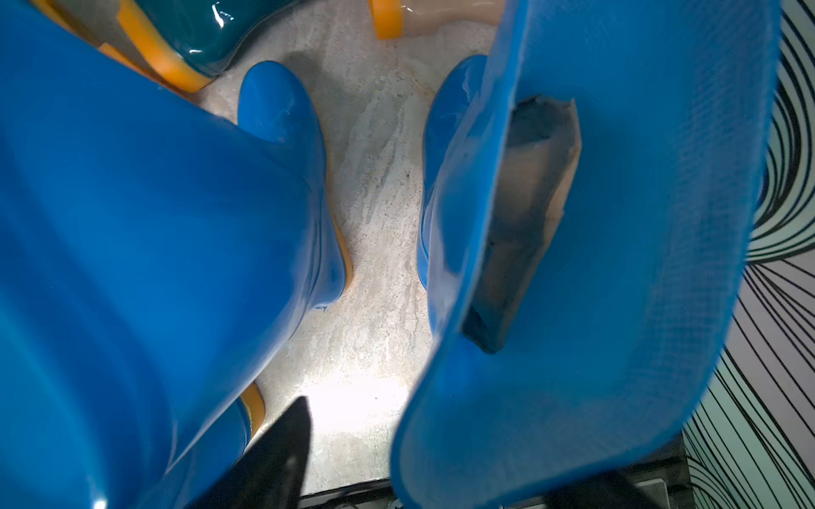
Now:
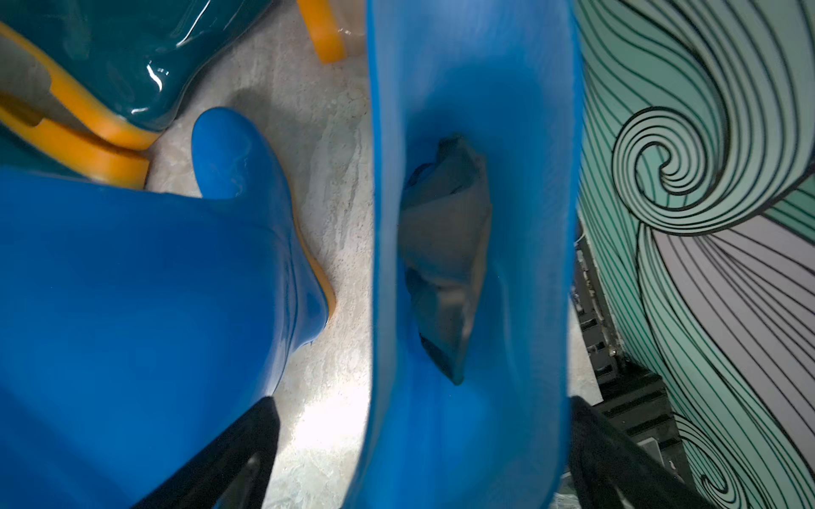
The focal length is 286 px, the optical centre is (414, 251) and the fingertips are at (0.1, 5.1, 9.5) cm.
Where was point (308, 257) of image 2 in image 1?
[334, 224]
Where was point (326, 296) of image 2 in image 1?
[345, 266]
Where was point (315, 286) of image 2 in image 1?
[337, 253]
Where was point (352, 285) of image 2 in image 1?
[372, 262]
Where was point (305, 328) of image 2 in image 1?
[323, 290]
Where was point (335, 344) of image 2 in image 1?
[346, 319]
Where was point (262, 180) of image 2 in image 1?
[303, 136]
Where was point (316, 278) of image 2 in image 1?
[339, 246]
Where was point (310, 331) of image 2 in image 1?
[327, 296]
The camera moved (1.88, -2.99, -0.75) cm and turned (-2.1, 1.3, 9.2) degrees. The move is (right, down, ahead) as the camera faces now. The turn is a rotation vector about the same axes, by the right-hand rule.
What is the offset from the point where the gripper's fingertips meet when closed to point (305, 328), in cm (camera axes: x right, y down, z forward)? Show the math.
Match in image 1: (323, 290)
Lens distortion: small, but non-square pixels can throw off triangulation
Estimated depth: about 25.8 cm
Right of the camera: about -9.8 cm
Down from the camera: about 6.4 cm
Offset = (right, down, depth) - fingertips = (-9.8, 6.4, 25.8) - (0.1, 5.1, 9.5) = (-9.9, 1.3, 16.3) cm
If I closed now, would that point be between the fingertips? no
